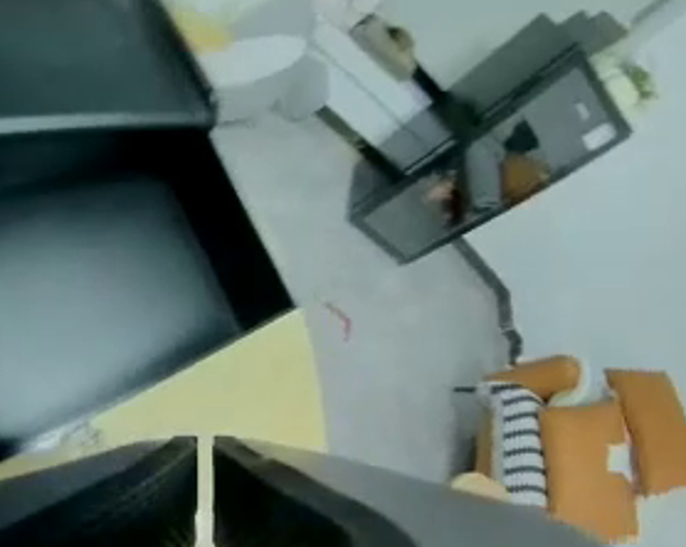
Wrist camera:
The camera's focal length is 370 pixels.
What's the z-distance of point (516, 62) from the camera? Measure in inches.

47.7 in or so.

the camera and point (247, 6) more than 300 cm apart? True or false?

False

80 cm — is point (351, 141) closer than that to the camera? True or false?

False

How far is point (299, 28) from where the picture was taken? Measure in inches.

The depth is 49.2 in.

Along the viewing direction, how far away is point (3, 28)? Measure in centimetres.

10.7 cm.

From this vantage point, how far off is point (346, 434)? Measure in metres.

1.211 m.

